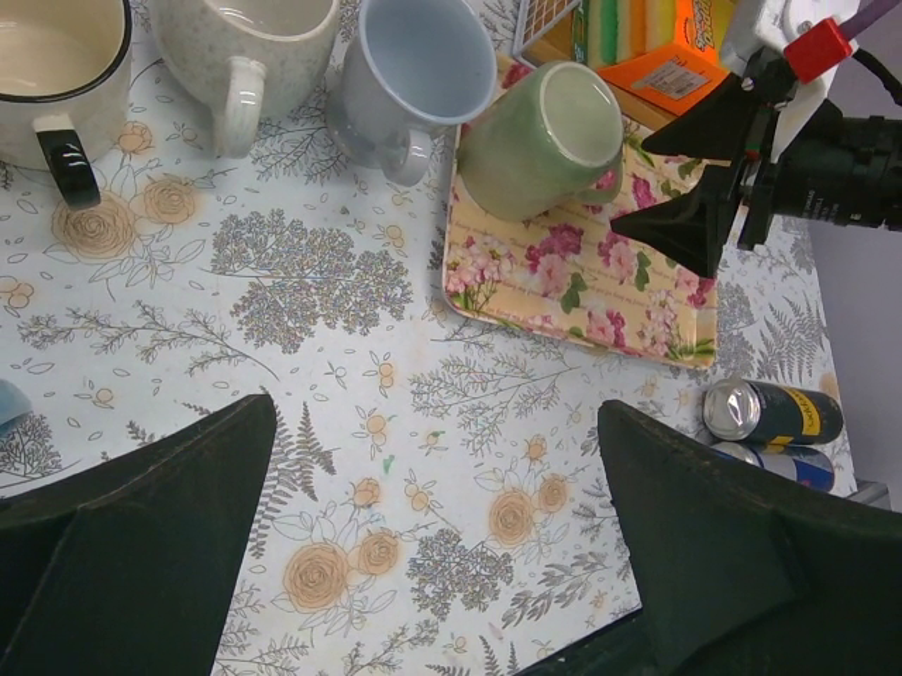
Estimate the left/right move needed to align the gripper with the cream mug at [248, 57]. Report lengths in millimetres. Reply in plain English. Centering the tool tip on the cream mug at [248, 57] calls for a sideways translation of 94 millimetres left.
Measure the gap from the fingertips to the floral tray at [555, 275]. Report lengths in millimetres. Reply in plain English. The floral tray sits 320 millimetres from the gripper's fingertips.
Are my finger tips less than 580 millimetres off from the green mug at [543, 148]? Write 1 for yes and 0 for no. 1
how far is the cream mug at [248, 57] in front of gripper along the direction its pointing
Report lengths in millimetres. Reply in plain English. The fingertips would draw even with the cream mug at [248, 57] after a forward move of 199 millimetres.
